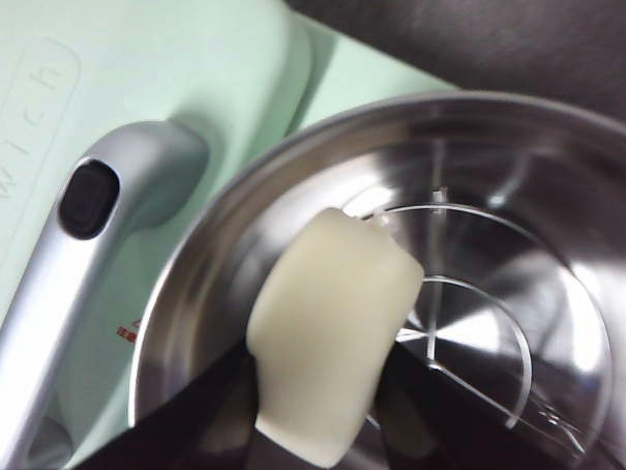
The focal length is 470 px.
Camera distance of the smooth bun seen at column 333, row 333 in m? Reply in plain English.
=> The depth of the smooth bun seen at column 333, row 333 is 0.102 m.
Camera distance of the spot at pixel column 171, row 458 in m? Reply in plain English.
=> The depth of the spot at pixel column 171, row 458 is 0.070 m.
Camera distance of the spot at pixel column 247, row 218 in m? Reply in plain English.
=> The depth of the spot at pixel column 247, row 218 is 0.134 m.
